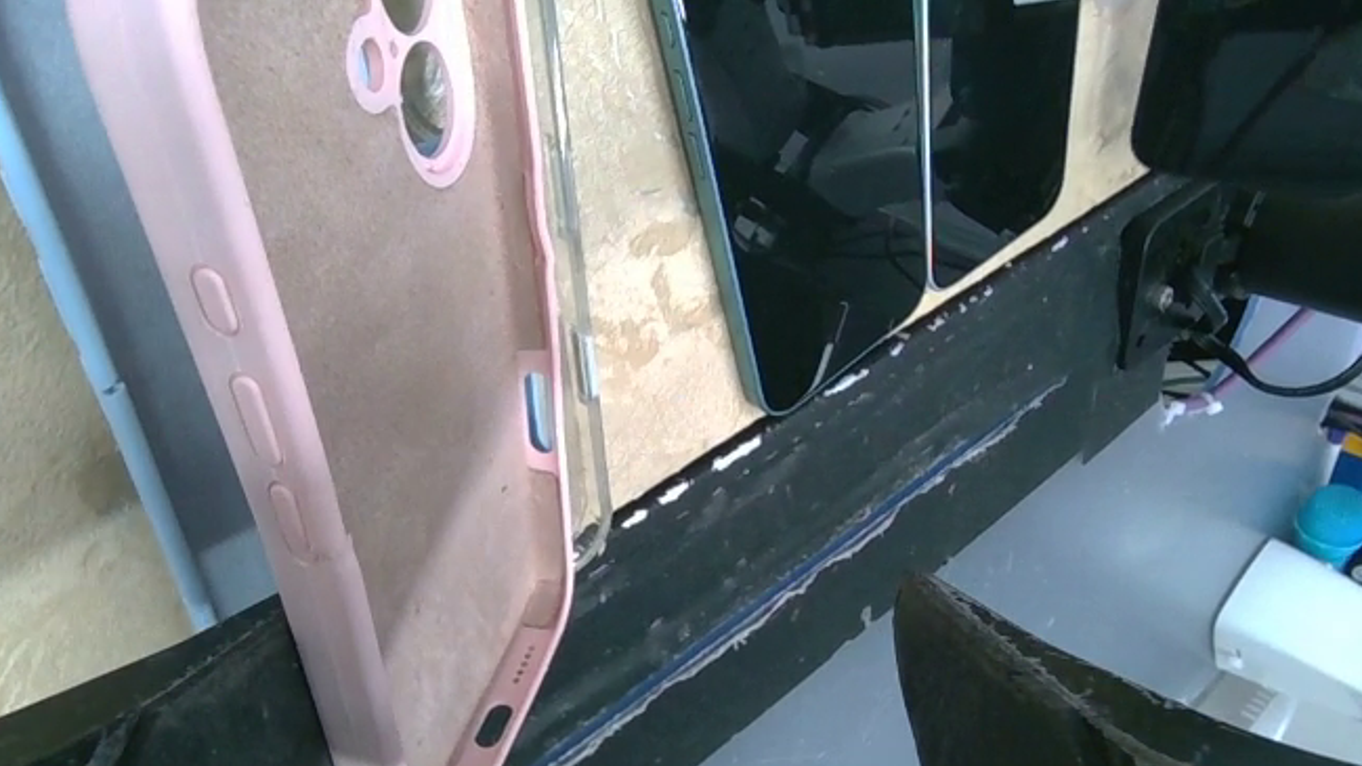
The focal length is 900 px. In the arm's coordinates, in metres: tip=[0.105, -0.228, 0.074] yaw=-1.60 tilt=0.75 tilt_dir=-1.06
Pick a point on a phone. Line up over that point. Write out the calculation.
Phone: pixel (788, 3)
Where the gripper would land: (517, 494)
Error right in the picture ≈ 0.086 m
Error up in the picture ≈ 0.084 m
Picture right, in the arm's axes = (cos(yaw), sin(yaw)) = (cos(-1.60), sin(-1.60)) = (-0.029, -1.000)
Picture up, in the arm's axes = (-sin(yaw), cos(yaw)) = (1.000, -0.029)
Move = error right × picture right + error up × picture up = 0.086 × (-0.029, -1.000) + 0.084 × (1.000, -0.029) = (0.082, -0.088) m
New position = tip + move = (0.105, -0.228) + (0.082, -0.088) = (0.187, -0.316) m
Distance to move = √(0.082² + (-0.088)²) = 0.120 m
Lined up to begin with (within 0.02 m)? 0.120 ≥ 0.02, so no
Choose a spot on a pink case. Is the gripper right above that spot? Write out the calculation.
Pink case: pixel (349, 240)
Where the gripper would land: (517, 494)
Error right in the picture ≈ -0.033 m
Error up in the picture ≈ 0.060 m
Picture right, in the arm's axes = (cos(yaw), sin(yaw)) = (cos(-1.60), sin(-1.60)) = (-0.029, -1.000)
Picture up, in the arm's axes = (-sin(yaw), cos(yaw)) = (1.000, -0.029)
Move = error right × picture right + error up × picture up = -0.033 × (-0.029, -1.000) + 0.060 × (1.000, -0.029) = (0.061, 0.031) m
New position = tip + move = (0.105, -0.228) + (0.061, 0.031) = (0.166, -0.197) m
Distance to move = √(0.061² + 0.031²) = 0.068 m
Lined up (within 0.02 m)? 0.068 ≥ 0.02, so no
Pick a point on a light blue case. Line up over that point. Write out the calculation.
Light blue case: pixel (76, 250)
Where the gripper would land: (517, 494)
Error right in the picture ≈ -0.059 m
Error up in the picture ≈ 0.054 m
Picture right, in the arm's axes = (cos(yaw), sin(yaw)) = (cos(-1.60), sin(-1.60)) = (-0.029, -1.000)
Picture up, in the arm's axes = (-sin(yaw), cos(yaw)) = (1.000, -0.029)
Move = error right × picture right + error up × picture up = -0.059 × (-0.029, -1.000) + 0.054 × (1.000, -0.029) = (0.056, 0.057) m
New position = tip + move = (0.105, -0.228) + (0.056, 0.057) = (0.161, -0.171) m
Distance to move = √(0.056² + 0.057²) = 0.080 m
Lined up to begin with (within 0.02 m)? 0.080 ≥ 0.02, so no
